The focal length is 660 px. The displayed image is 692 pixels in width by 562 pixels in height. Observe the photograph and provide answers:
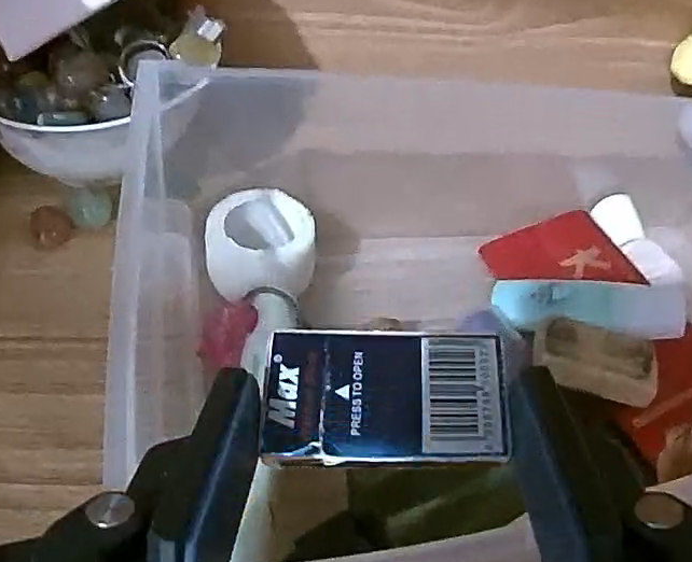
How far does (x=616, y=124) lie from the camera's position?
24.6cm

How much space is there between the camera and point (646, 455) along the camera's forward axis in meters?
0.181

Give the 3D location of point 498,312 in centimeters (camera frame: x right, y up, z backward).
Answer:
(5.4, -1.2, -23.0)

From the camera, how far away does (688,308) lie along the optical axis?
266 mm

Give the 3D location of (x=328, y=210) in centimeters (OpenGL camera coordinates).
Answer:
(-0.7, 2.7, -25.3)

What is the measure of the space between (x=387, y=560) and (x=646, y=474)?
109 mm

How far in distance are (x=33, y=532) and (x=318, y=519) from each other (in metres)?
0.086

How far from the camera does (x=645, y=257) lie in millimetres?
254

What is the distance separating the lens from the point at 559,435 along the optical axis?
96mm

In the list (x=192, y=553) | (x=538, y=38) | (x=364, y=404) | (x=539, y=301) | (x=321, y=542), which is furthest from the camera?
(x=538, y=38)

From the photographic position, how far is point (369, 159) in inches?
9.35

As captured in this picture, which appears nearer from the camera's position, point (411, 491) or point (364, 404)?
point (364, 404)

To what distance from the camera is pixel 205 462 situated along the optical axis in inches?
3.64

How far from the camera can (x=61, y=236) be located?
244mm

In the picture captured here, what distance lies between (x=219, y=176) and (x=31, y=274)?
82mm

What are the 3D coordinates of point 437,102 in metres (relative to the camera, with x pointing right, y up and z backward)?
(0.031, 0.062, -0.223)

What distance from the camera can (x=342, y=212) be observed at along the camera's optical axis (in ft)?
0.838

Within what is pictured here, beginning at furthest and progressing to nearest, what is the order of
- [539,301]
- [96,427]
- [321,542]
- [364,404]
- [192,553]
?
[539,301] → [96,427] → [321,542] → [364,404] → [192,553]

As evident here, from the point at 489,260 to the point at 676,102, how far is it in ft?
0.341

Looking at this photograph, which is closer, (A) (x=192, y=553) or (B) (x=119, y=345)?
(A) (x=192, y=553)

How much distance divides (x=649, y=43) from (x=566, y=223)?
0.569 feet

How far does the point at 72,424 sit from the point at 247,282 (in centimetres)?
7.5
